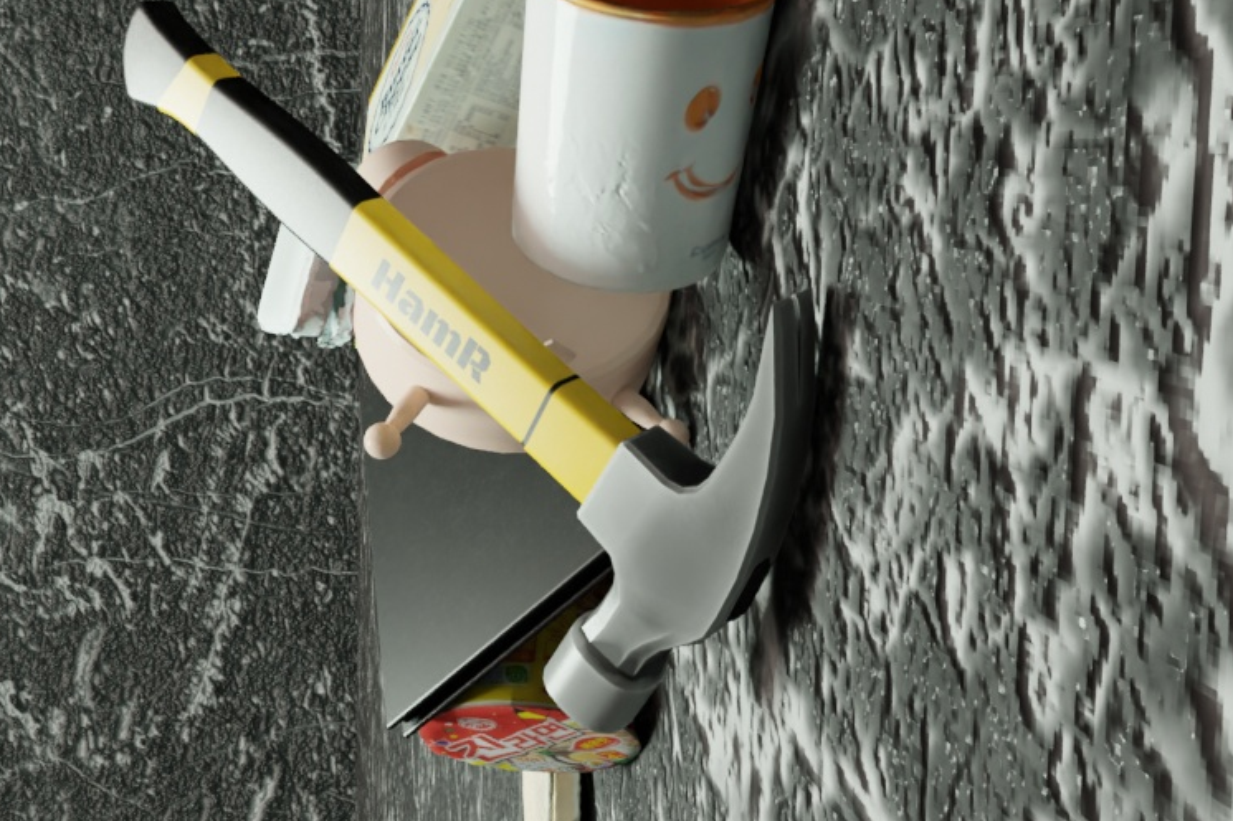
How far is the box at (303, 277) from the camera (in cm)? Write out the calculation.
Opposite edges: (285, 225), (285, 336)
True span ~ 6.3 cm
Apparent span = 336 - 225 = 111 px
Focal length ~ 1520 px
Distance from the camera = focal length * true span / apparent span = 1520 * 6.3 / 111 = 86.3 cm
